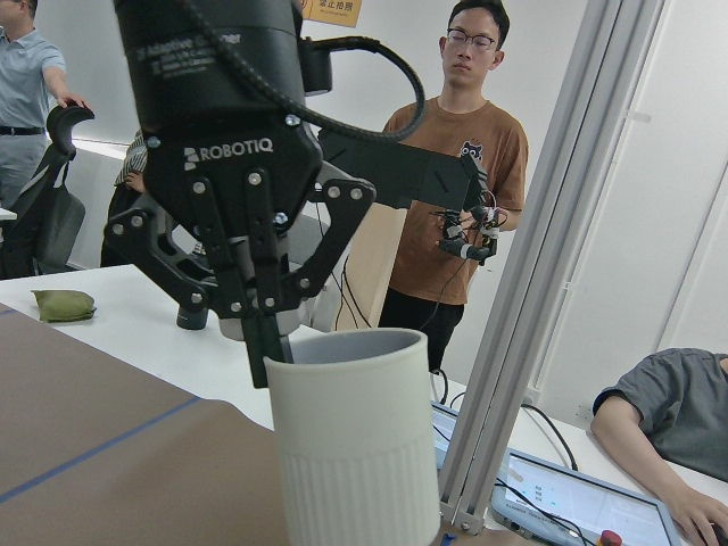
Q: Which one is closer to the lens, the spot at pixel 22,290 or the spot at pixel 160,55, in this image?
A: Between the spot at pixel 22,290 and the spot at pixel 160,55, the one closer to the camera is the spot at pixel 160,55.
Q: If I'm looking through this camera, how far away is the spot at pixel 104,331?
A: By my estimate, the spot at pixel 104,331 is 1150 mm from the camera.
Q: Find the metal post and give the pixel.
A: 536,284
